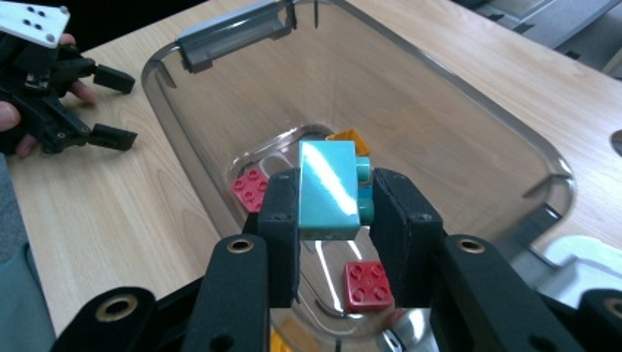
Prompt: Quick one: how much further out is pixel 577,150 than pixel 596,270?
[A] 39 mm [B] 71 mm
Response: [B]

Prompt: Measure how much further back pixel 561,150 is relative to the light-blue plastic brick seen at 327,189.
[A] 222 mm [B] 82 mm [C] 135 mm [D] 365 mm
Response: [A]

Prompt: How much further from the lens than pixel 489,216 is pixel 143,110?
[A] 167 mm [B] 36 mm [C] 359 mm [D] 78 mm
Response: [A]

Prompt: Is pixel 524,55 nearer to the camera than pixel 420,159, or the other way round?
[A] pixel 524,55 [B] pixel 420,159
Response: [B]

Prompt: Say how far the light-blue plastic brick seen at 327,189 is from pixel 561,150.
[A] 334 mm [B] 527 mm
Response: [A]

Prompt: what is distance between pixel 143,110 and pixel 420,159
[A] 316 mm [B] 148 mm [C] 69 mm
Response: [A]

